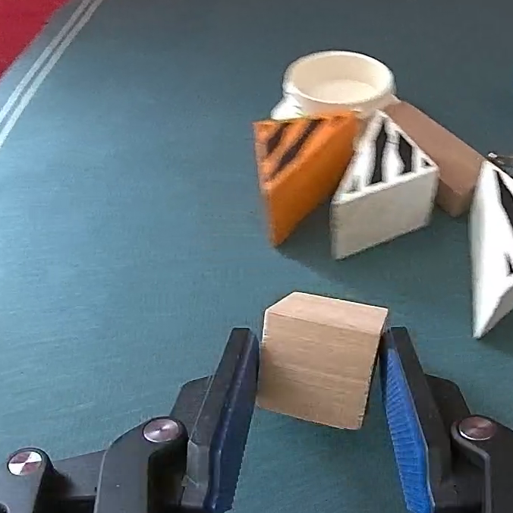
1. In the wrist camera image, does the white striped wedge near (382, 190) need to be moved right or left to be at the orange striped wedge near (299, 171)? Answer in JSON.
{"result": "left"}
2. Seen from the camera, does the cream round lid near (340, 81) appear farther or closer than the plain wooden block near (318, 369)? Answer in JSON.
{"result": "farther"}
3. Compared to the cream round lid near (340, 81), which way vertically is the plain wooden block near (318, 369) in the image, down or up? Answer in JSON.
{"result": "down"}
